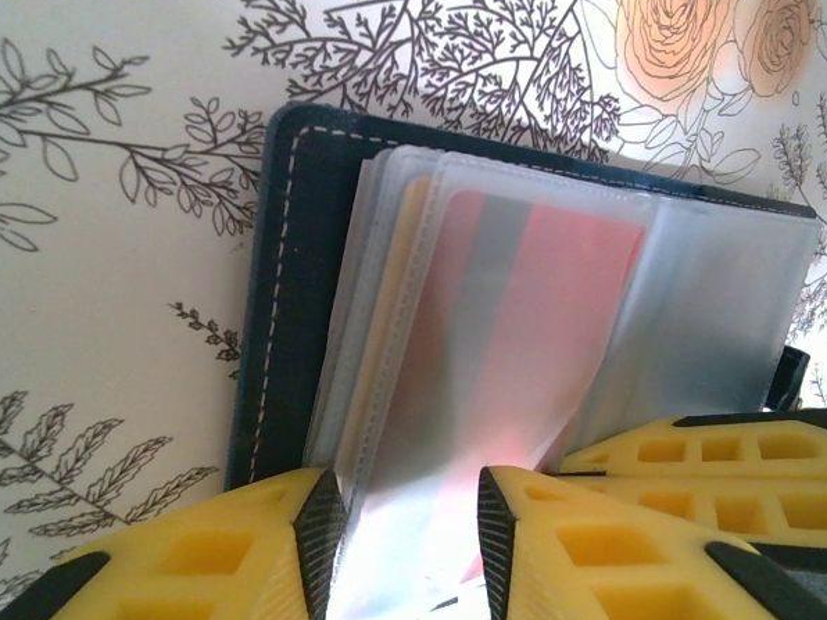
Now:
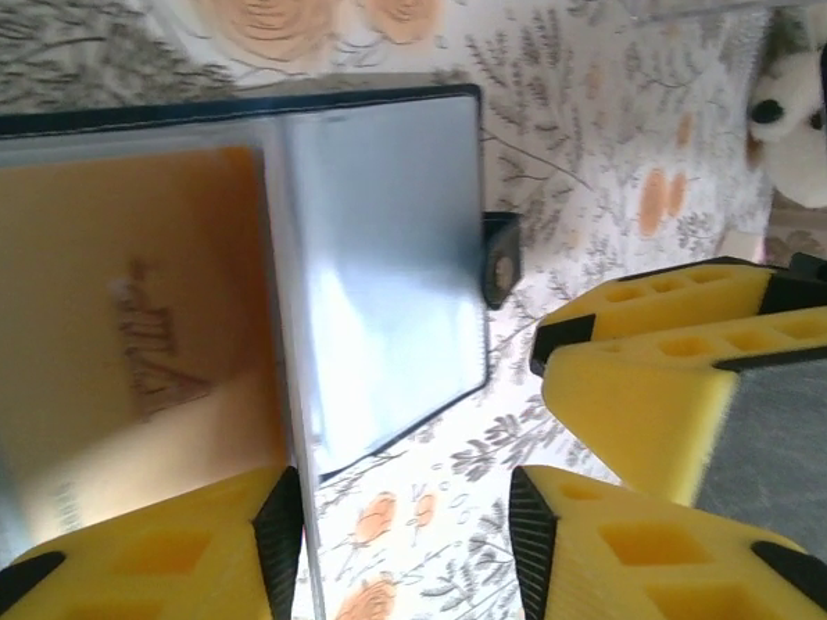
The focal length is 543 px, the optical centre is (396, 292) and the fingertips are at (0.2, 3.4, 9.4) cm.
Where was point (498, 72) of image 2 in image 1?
out of view
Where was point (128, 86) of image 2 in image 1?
[542, 108]
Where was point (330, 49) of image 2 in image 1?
[704, 94]
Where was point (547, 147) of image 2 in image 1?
out of view
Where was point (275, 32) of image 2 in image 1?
[665, 70]
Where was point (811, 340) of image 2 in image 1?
out of view
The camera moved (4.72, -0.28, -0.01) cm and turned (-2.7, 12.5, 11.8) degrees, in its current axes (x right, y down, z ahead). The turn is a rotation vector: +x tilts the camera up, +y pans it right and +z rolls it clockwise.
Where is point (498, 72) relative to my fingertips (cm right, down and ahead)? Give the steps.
Match in image 1: out of view, so can't triangulate
Estimated depth: about 18.0 cm
Right of the camera = (x - centre x) * depth / focal length = (498 - 396) * 18.0 / 543 = 3.4 cm
Down from the camera = (y - centre y) * depth / focal length = (72 - 292) * 18.0 / 543 = -7.3 cm
Offset = (right, down, depth) - fingertips = (3.4, -7.3, 18.0) - (0.2, 3.4, 9.4) = (3.2, -10.7, 8.6) cm
Is that point where the fingertips would close? no
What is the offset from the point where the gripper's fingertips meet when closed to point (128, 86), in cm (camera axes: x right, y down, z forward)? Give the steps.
Match in image 1: (542, 108)
Lens distortion: small
With the camera's turn undone = (542, 108) rotated by (2.7, -12.5, -11.8) degrees = (380, 71)
Parallax in x = 380 - 128 = 252 px
Pixels from centre = 380 - 396 = -16 px
Depth = (focal length * move right - pixels from centre * move ahead) / parallax = (543 * 4.72 - (-16) * (-0.01)) / 252 = (2562.96 - 0.16) / 252 = 2562.8 / 252 = 10.2 cm
Right of the camera = (x - centre x) * depth / focal length = (128 - 396) * 10.2 / 543 = -5.0 cm
Down from the camera = (y - centre y) * depth / focal length = (86 - 292) * 10.2 / 543 = -3.9 cm
Offset = (right, down, depth) - fingertips = (-5.0, -3.9, 10.2) - (0.2, 3.4, 9.4) = (-5.2, -7.3, 0.8) cm
Is that point where the fingertips would close? no
